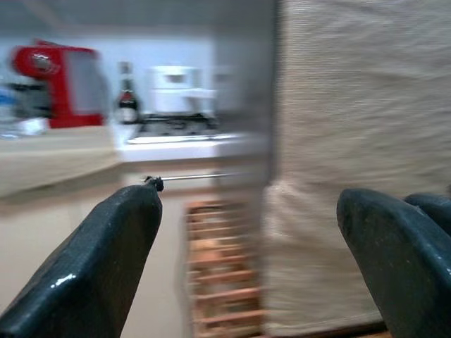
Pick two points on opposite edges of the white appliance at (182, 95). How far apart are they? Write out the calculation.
Physical span ≈ 16.3 cm
Opposite edges: (182, 66), (182, 115)
Apparent span = 115 − 66 = 49 px
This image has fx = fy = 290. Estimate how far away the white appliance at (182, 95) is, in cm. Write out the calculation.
Distance from the camera = focal length × physical span / apparent span = 290 × 16.3 / 49 = 96.5 cm
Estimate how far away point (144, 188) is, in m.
0.092
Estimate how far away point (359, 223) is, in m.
0.090
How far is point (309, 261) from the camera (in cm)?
35.8
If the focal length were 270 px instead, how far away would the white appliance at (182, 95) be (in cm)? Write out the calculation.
Distance from the camera = focal length × physical span / apparent span = 270 × 16.3 / 49 = 89.8 cm
